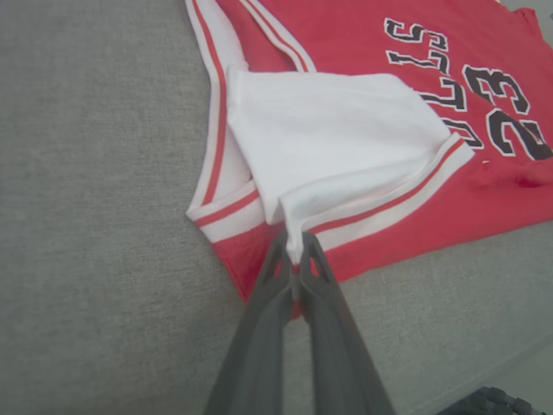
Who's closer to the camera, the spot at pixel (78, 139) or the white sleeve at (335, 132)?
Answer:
spot at pixel (78, 139)
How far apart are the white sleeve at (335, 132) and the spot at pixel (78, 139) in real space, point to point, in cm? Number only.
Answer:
10.9
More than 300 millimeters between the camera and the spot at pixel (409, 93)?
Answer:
no
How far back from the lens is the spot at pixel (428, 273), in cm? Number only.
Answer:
15.1
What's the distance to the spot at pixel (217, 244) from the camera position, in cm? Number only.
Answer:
11.6
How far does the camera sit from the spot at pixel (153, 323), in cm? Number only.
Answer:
10.5
